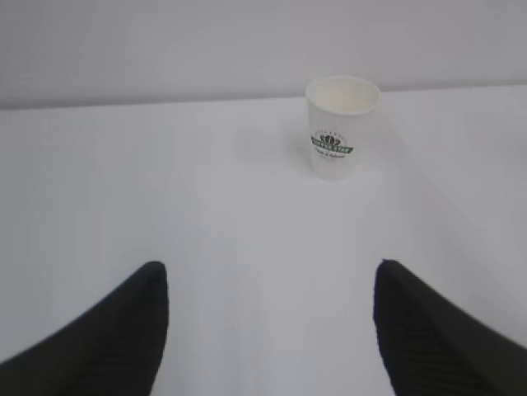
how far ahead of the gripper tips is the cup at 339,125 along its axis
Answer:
Ignoring sideways offset, the cup at 339,125 is ahead of the fingertips along the gripper's axis by 14.7 in.
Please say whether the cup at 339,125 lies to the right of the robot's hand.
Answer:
yep
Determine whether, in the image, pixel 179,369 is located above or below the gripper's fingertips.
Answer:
Pixel 179,369 appears below the gripper's fingertips in the image.
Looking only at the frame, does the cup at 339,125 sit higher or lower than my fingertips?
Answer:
The cup at 339,125 is higher in the frame.
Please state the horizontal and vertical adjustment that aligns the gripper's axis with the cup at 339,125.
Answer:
The sideways and vertical offset from the gripper's axis to the cup at 339,125 is 3.4 in to the right and 1.4 in down.
